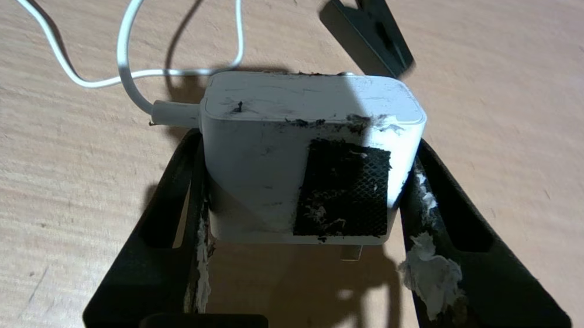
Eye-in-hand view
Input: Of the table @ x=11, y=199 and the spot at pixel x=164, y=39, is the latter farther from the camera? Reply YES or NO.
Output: YES
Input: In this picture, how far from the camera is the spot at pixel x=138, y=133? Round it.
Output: 0.21 metres
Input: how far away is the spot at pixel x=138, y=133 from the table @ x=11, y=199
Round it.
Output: 0.07 metres
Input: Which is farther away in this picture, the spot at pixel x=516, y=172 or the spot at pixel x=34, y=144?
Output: the spot at pixel x=516, y=172
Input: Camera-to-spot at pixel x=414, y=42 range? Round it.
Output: 0.26 metres
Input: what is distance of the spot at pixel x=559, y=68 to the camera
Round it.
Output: 0.27 metres
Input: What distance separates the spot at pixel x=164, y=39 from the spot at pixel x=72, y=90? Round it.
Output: 0.06 metres
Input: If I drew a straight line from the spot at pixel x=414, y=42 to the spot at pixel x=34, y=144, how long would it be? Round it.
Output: 0.24 metres
